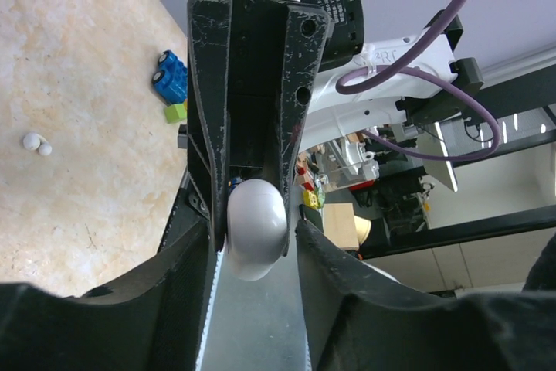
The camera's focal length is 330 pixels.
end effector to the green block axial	36.6 cm.
